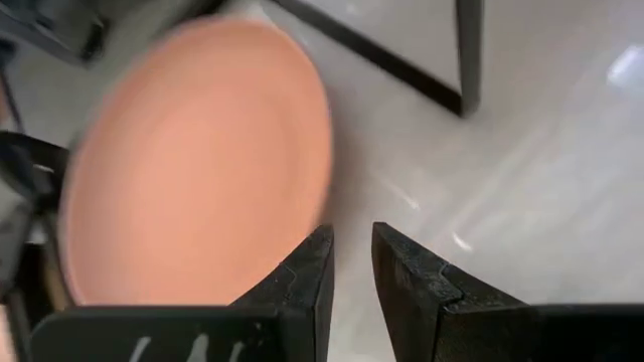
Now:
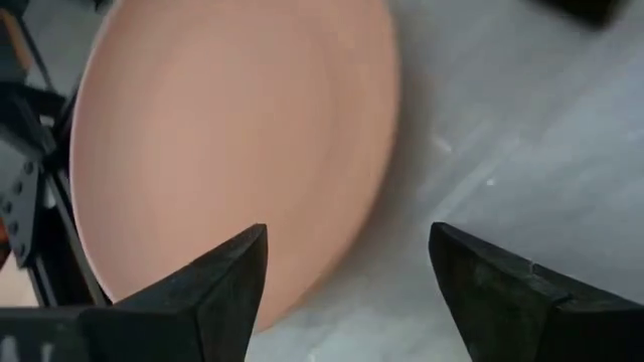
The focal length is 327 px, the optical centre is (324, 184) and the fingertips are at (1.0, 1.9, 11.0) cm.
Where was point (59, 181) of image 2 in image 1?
[49, 222]
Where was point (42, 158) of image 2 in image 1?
[37, 197]
